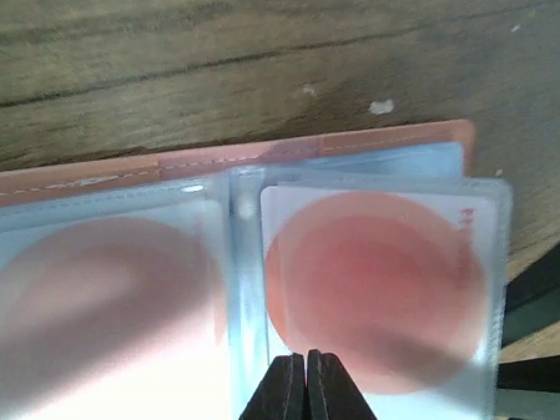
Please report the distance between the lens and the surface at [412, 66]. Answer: Roughly 142 millimeters
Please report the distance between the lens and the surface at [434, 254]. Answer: Roughly 104 millimeters
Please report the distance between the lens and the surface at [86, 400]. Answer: Roughly 110 millimeters
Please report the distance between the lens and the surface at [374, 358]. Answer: Roughly 114 millimeters
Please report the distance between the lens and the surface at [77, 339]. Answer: Roughly 105 millimeters
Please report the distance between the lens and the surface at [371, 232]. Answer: Roughly 108 millimeters
